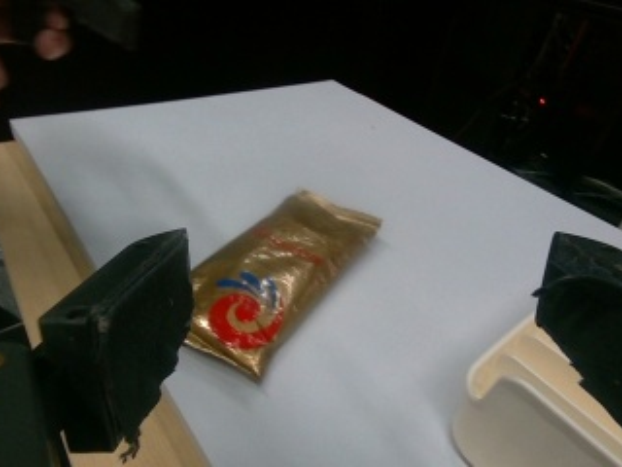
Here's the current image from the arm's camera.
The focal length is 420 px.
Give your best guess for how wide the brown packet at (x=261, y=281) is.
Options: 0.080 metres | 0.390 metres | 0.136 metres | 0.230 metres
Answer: 0.080 metres
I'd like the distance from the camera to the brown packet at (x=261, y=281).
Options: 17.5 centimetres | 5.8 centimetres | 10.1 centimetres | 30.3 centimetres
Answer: 30.3 centimetres
